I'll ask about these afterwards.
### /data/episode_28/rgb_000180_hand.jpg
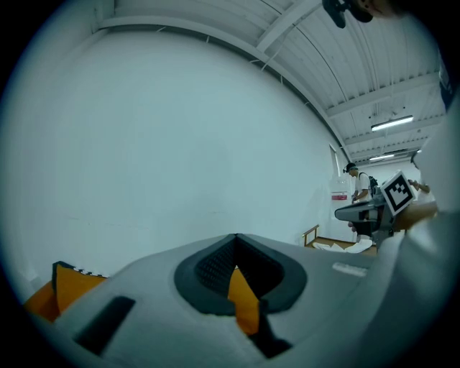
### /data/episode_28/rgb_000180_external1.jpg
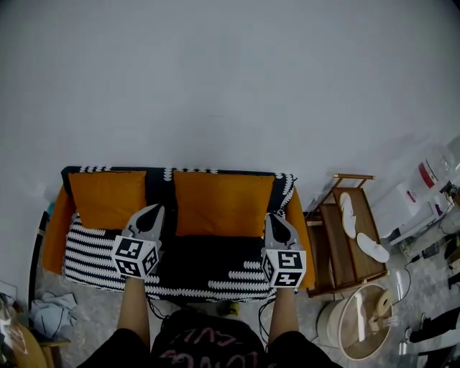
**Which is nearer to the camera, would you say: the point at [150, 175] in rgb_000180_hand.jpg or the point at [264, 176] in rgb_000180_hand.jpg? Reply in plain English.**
The nearer one is the point at [150, 175] in rgb_000180_hand.jpg.

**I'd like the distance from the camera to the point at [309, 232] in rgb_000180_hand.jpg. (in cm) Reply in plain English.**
I'd say 85.0 centimetres.

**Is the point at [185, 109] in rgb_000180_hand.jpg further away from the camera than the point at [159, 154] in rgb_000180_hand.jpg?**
yes

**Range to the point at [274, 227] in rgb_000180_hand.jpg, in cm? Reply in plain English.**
I'd estimate 75.7 centimetres.

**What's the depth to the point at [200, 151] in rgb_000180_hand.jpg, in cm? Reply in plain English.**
That's 56.2 centimetres.

